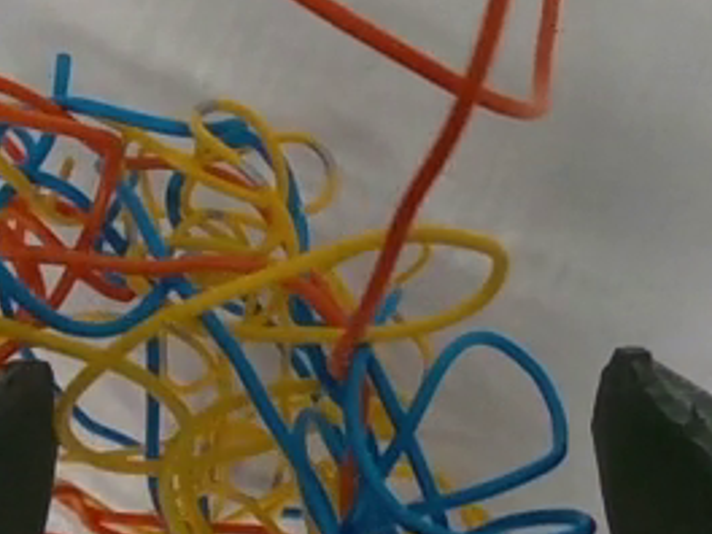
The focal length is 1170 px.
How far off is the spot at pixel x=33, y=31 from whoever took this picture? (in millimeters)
207 millimeters
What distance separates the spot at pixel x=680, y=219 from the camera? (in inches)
7.4 inches
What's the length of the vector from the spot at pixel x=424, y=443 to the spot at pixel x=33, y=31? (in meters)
0.100 meters
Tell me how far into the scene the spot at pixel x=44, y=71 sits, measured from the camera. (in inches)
8.1 inches
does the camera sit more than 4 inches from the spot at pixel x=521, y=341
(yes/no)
Yes
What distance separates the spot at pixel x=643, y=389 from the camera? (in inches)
5.0 inches
